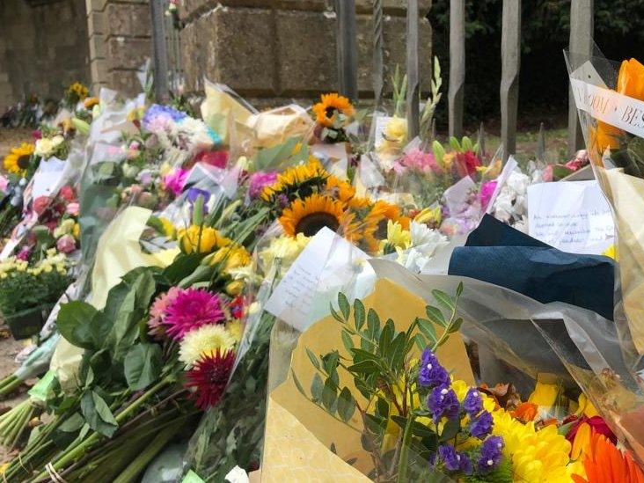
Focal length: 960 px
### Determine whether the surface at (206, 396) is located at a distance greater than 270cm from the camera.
no

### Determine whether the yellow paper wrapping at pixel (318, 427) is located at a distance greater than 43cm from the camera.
yes

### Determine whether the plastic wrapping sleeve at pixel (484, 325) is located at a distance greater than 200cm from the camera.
no

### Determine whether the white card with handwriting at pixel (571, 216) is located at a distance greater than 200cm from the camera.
no

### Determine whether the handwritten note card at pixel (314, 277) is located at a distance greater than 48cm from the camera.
yes

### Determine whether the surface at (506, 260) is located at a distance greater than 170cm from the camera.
no

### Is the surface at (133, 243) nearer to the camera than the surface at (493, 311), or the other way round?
The closer one is the surface at (493, 311).

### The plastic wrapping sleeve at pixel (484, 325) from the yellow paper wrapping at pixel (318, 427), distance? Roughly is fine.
About 27cm, straight-line.

